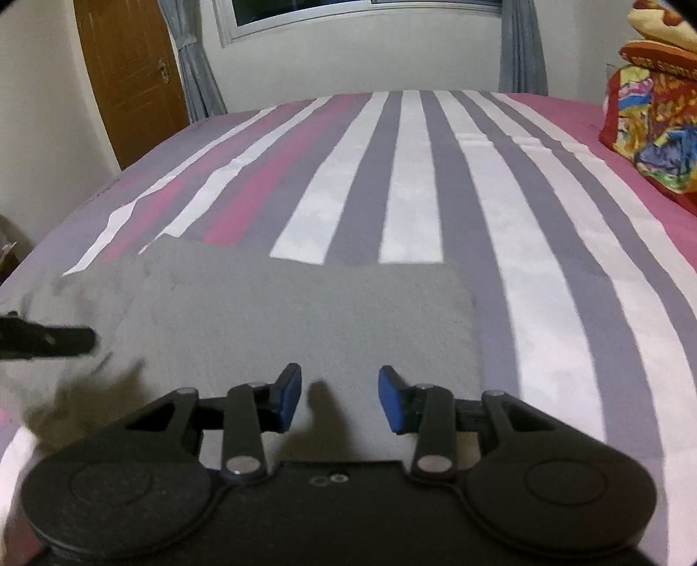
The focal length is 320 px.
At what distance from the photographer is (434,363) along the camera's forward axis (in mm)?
185

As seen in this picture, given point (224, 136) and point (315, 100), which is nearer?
point (224, 136)

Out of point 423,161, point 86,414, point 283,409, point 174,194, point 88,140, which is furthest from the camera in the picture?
point 88,140

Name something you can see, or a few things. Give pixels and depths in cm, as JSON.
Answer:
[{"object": "wooden door", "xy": [131, 74], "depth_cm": 146.1}, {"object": "bed sheet", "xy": [414, 183], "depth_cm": 36.6}]

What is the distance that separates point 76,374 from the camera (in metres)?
0.213

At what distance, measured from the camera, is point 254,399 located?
0.093 meters

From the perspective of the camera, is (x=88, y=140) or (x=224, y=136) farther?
(x=88, y=140)

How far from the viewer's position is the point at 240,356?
0.692 feet

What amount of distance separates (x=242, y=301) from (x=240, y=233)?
0.390 ft

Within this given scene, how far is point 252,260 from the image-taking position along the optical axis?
286mm

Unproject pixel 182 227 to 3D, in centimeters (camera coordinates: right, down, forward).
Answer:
(-20.9, -9.3, 38.2)

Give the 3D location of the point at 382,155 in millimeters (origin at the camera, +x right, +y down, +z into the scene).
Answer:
(63, -216, 450)

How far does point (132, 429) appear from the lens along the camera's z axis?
0.212 feet

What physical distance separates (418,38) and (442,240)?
67.84 inches

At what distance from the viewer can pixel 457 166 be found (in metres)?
0.389

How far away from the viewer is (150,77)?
1.489 m

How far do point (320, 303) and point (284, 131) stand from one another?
60.0cm

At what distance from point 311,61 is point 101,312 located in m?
1.798
